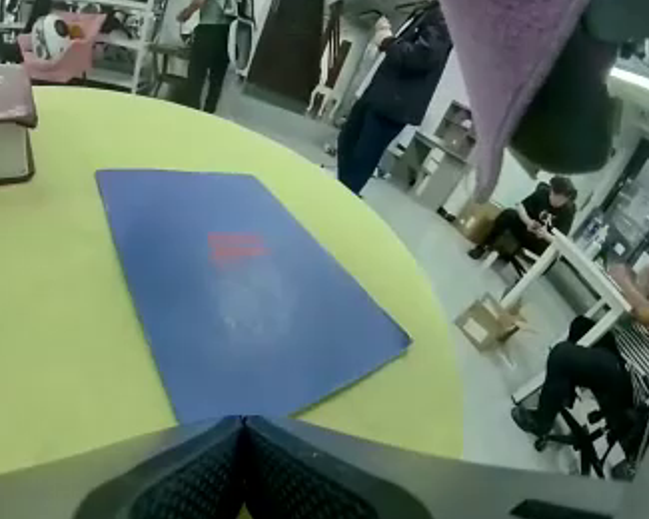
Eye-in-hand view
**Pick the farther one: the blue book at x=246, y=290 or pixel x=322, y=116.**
pixel x=322, y=116

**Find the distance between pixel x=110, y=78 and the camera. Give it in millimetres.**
2630 millimetres

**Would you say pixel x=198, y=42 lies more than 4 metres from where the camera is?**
no

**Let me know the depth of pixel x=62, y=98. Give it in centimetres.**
27.3 centimetres

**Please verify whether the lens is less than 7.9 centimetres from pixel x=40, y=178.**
no

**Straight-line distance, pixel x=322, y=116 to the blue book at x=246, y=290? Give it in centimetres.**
538.2 centimetres

